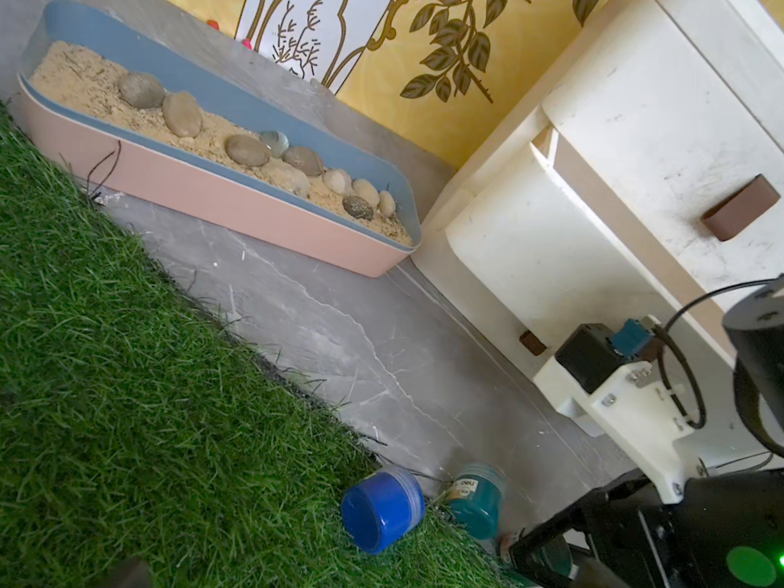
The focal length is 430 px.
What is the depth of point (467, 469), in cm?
29.4
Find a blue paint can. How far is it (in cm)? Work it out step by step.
Position in the image: (382, 504)
Endpoints: (347, 532), (419, 485)
Apparent size = √((419 − 347)² + (532 − 485)²) = 86 px
Real size ≈ 4.4 cm
Distance from the camera = focal length × real size ÷ apparent size = 430 × 4.4 ÷ 86 = 22.0 cm
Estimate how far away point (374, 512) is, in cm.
21.2
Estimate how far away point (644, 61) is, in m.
0.262
